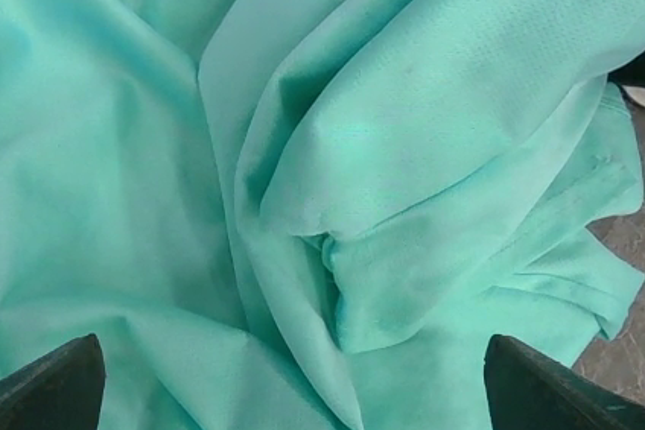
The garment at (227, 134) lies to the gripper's left.
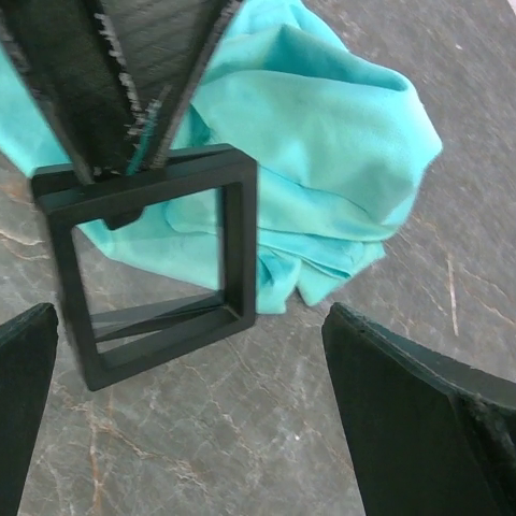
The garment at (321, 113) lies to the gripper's right.
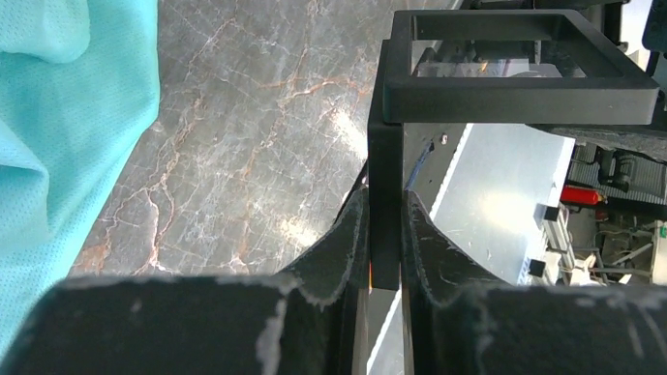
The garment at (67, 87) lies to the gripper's left.
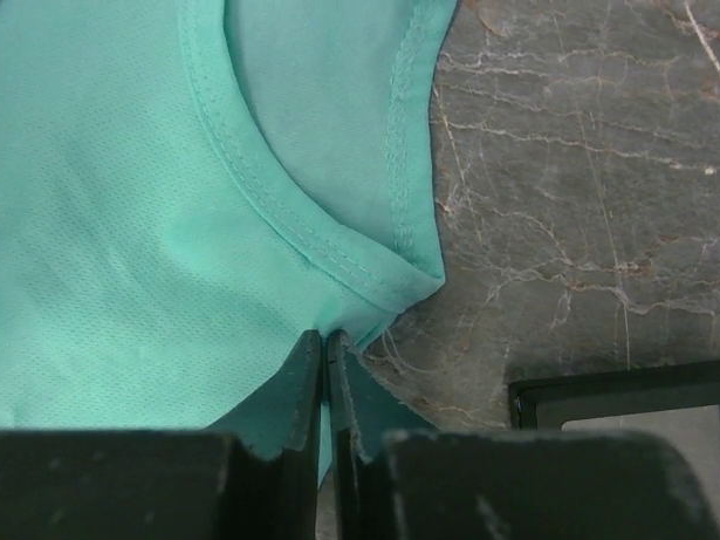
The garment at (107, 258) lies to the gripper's left.
